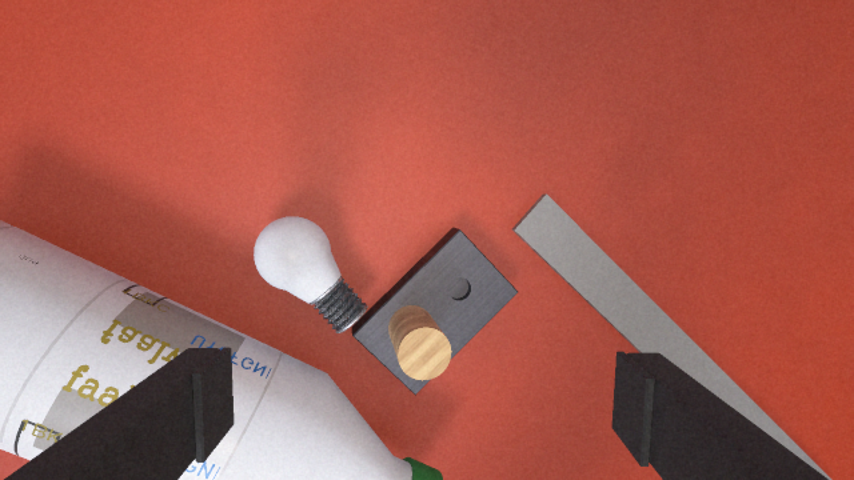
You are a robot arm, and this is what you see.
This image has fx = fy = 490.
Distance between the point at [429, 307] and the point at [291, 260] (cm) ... 6.0
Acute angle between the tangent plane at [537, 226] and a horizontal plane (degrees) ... 0
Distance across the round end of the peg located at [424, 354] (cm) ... 1.9
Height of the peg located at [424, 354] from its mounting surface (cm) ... 3.4
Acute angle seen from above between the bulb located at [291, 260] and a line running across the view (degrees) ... 51
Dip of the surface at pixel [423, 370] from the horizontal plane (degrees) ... 0
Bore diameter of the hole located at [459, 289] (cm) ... 1.0
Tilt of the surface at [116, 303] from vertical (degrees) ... 23
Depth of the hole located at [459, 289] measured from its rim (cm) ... 0.5
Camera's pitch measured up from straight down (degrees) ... 11
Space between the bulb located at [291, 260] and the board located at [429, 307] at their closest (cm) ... 0.4
